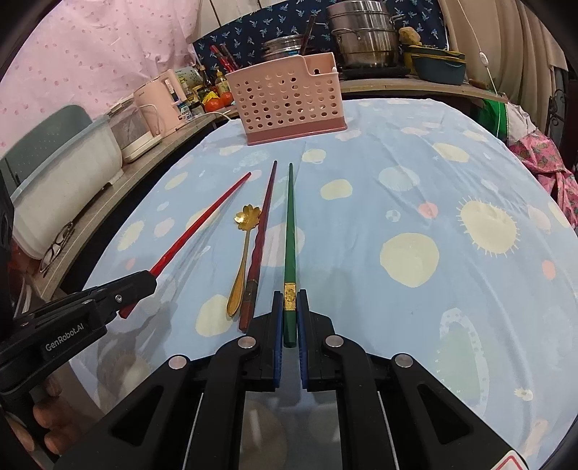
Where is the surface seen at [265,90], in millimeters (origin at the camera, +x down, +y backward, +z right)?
(-252, -307, -41)

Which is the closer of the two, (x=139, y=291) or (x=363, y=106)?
(x=139, y=291)

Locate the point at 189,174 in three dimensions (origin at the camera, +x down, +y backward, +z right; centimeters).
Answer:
(-12.4, -36.6, -18.4)

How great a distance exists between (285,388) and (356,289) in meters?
0.079

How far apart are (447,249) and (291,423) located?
160 mm

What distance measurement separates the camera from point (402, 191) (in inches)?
7.73

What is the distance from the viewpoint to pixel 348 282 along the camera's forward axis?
14.9cm

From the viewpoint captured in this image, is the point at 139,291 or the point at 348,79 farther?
the point at 348,79

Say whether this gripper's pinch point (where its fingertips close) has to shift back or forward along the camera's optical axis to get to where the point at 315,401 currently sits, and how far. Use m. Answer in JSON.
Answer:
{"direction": "back", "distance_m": 0.029}

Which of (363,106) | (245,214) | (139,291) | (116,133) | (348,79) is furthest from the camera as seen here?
(348,79)

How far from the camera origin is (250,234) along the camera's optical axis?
210 mm

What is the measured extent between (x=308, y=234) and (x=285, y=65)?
28.5 cm

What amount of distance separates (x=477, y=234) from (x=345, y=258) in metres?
0.119

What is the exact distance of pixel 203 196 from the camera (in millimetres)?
292

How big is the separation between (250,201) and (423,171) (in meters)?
0.201

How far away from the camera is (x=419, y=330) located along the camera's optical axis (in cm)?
11.1

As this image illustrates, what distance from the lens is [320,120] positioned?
0.341 metres

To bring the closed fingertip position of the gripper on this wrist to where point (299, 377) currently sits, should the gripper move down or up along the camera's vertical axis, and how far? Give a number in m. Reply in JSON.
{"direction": "down", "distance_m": 0.041}

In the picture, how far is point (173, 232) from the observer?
0.251 m

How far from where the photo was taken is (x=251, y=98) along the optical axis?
0.322 meters

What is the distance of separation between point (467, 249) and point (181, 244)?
0.799 ft

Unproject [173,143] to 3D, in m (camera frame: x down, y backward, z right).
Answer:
(-0.264, -0.493, -0.311)

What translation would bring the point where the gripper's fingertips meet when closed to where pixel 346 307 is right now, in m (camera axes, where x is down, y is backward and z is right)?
(0.005, -0.007, 0.035)

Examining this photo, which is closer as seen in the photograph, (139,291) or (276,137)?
(139,291)

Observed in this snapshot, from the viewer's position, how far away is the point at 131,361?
137 millimetres

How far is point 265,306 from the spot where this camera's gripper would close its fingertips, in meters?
0.030

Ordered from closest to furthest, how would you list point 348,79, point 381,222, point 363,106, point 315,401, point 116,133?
point 315,401, point 381,222, point 363,106, point 116,133, point 348,79
